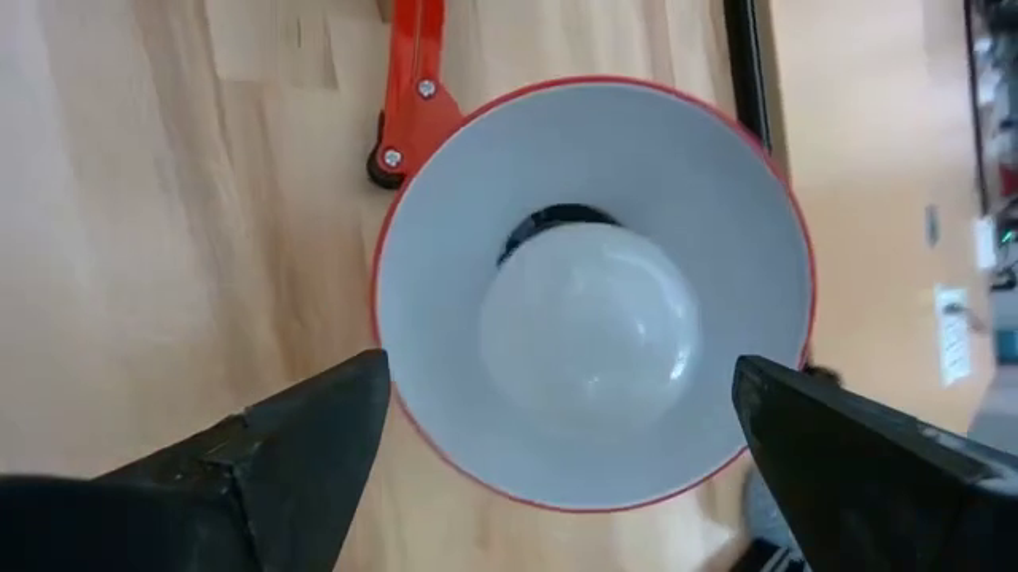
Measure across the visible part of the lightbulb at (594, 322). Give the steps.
True size: about 6.4 cm
Edges: (544, 423), (638, 235)
Size in pixels = sqrt((638 - 544)^2 + (423 - 235)^2) = 210 px
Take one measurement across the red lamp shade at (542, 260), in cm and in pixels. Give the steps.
True size: about 12.6 cm
Edges: (379, 241), (815, 292)
Size in pixels = sqrt((815 - 379)^2 + (292 - 241)^2) = 439 px
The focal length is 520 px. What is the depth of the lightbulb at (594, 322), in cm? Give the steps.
Distance from the camera = focal length * true size / size in pixels = 520 * 6.4 / 210 = 15.8 cm
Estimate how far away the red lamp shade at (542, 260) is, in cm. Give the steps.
Distance from the camera = focal length * true size / size in pixels = 520 * 12.6 / 439 = 14.9 cm
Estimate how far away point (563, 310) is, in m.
0.149
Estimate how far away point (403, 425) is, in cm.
22.3
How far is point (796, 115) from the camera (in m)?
0.524
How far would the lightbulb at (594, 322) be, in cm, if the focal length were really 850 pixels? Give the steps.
Distance from the camera = focal length * true size / size in pixels = 850 * 6.4 / 210 = 25.9 cm
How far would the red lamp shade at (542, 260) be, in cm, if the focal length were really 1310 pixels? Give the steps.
Distance from the camera = focal length * true size / size in pixels = 1310 * 12.6 / 439 = 37.6 cm
